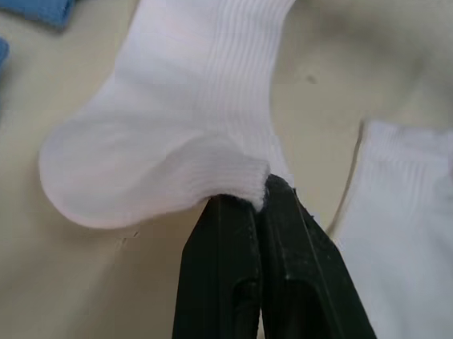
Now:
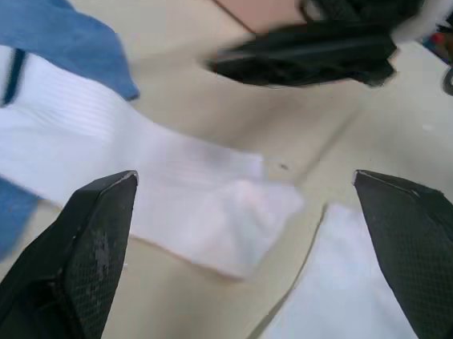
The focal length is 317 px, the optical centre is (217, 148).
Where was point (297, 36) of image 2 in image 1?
moved
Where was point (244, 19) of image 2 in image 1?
out of view
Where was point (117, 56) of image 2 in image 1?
out of view
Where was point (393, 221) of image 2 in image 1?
on the gripper
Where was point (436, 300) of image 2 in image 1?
on the gripper
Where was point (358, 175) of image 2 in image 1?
on the gripper
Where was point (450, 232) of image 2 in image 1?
on the gripper
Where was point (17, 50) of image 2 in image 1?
out of view
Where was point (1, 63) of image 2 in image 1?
out of view
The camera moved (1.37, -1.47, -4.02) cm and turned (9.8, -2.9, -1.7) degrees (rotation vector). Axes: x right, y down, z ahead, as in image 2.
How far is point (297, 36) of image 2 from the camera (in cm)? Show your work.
Same point in image 1: it moved, so can't triangulate
Depth by eye ≈ 11.6 cm
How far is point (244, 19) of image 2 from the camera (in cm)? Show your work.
Same point in image 1: out of view, so can't triangulate
Depth by eye ≈ 34.8 cm
